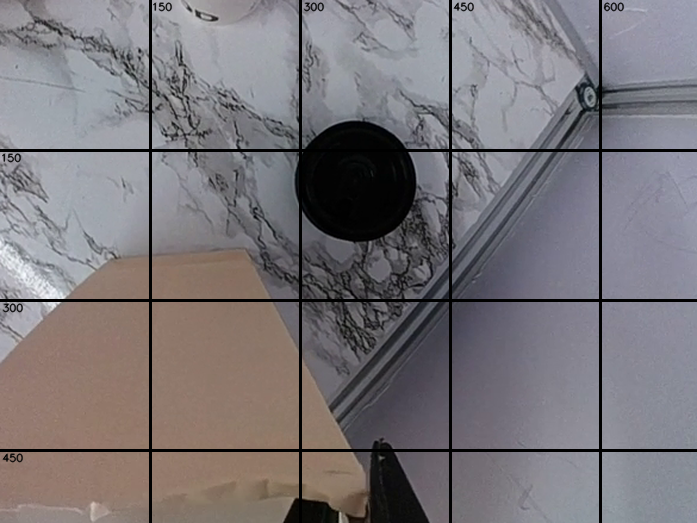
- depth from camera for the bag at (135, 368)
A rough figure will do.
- It's roughly 11 cm from the lens.
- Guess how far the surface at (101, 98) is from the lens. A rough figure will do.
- 25 cm from the camera.
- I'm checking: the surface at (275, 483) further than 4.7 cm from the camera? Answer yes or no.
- yes
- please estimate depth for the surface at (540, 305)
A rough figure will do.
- Around 36 cm.
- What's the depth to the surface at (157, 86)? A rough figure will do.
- I'd say 27 cm.
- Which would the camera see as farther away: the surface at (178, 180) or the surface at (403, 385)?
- The surface at (403, 385) is farther.
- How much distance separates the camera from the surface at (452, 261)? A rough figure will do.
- That's 39 cm.
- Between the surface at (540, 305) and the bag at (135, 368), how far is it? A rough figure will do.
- I get 35 cm.
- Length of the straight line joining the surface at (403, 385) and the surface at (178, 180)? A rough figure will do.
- roughly 30 cm
